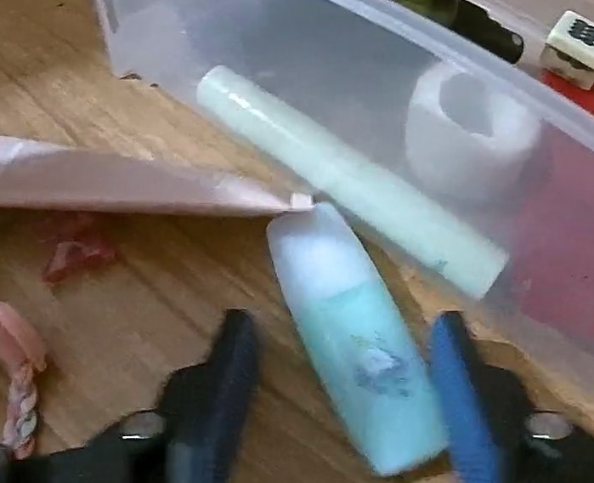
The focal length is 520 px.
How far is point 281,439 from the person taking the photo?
0.391 feet

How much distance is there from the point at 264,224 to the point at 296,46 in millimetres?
57

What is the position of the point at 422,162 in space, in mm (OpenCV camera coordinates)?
(27, -17, 110)

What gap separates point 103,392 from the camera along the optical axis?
12.4 centimetres

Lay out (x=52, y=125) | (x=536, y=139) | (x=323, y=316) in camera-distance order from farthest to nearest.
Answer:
(x=52, y=125) → (x=323, y=316) → (x=536, y=139)

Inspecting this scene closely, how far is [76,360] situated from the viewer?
12.8 centimetres

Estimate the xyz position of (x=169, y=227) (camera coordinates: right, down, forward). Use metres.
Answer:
(-0.037, -0.004, 0.151)

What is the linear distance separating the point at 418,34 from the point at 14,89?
0.171m

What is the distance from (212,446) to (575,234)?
75 mm

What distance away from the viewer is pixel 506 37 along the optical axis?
0.176 m

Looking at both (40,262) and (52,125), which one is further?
(52,125)

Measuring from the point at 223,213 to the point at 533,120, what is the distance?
0.083m

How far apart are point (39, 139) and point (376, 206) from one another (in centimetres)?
12.2

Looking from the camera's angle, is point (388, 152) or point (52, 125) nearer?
point (388, 152)

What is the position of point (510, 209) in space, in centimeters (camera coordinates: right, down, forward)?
(4.3, -0.6, 9.9)

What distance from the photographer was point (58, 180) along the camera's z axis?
133 mm

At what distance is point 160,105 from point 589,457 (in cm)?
16.7

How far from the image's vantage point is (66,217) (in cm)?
15.0

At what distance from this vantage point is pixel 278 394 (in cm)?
12.5

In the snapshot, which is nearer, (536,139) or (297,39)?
(536,139)

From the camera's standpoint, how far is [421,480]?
0.373ft

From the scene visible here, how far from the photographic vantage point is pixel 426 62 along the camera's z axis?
87 millimetres

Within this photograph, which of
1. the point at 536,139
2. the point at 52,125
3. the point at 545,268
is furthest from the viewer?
the point at 52,125
